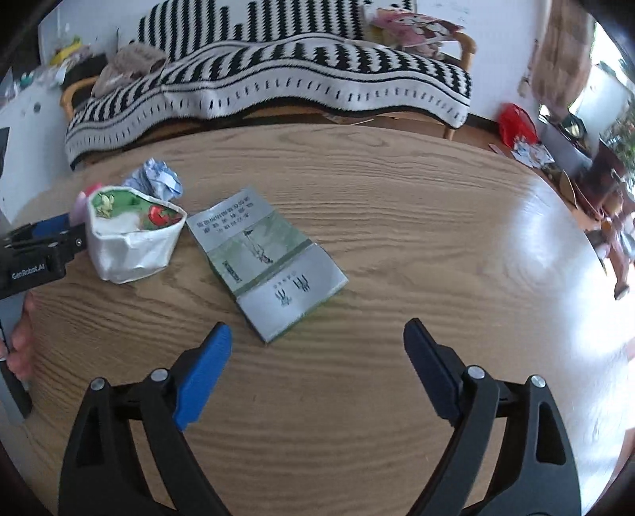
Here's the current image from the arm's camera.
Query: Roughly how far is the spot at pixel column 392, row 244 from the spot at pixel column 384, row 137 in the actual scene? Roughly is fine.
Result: 16 cm
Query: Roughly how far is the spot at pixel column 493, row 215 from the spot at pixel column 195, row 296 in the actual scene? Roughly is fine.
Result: 26 cm
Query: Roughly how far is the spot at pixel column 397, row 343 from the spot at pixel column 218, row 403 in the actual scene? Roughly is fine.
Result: 10 cm
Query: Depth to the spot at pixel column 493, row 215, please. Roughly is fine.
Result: 18 cm
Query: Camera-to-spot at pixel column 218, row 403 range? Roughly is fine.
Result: 10 cm
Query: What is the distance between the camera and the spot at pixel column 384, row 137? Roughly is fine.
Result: 25 cm
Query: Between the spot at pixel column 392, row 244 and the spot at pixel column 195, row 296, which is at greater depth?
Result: the spot at pixel column 392, row 244
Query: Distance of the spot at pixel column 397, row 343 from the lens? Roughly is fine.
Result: 12 cm
